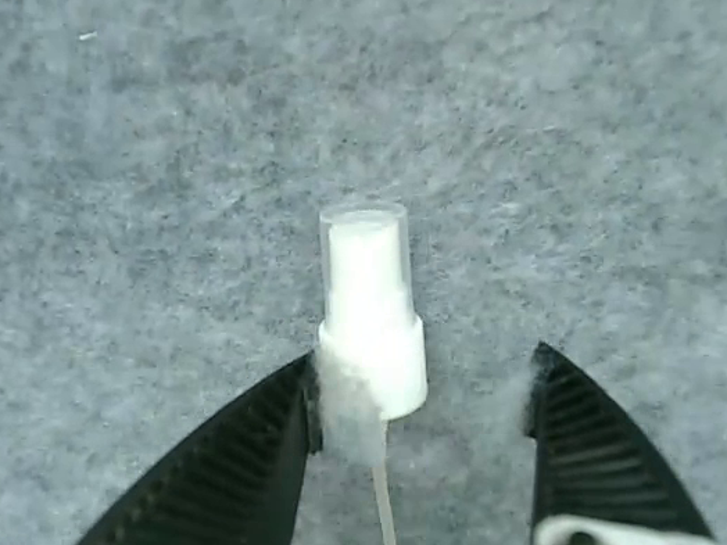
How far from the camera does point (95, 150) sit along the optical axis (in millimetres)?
130

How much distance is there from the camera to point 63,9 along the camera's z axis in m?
0.12

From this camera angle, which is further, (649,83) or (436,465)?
(436,465)

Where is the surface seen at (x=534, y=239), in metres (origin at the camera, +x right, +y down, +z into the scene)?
(0.037, -0.007, 0.135)

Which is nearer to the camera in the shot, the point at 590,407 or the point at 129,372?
the point at 590,407

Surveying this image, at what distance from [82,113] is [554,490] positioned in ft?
0.36

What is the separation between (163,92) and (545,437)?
0.315 ft

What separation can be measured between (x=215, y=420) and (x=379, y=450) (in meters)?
0.03

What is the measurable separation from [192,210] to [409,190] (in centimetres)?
4.7

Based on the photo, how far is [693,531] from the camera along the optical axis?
77 mm

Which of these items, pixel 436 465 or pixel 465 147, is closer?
pixel 465 147

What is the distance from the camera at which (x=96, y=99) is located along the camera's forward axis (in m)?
0.13

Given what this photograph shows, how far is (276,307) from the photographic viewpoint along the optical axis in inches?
5.60

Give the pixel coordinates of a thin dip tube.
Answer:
(389, 530)

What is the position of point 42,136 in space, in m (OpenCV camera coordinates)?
(-0.066, -0.028, 0.129)

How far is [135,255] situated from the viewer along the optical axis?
138mm

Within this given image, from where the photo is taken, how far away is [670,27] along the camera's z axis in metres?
0.12

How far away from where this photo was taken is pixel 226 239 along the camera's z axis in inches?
5.38
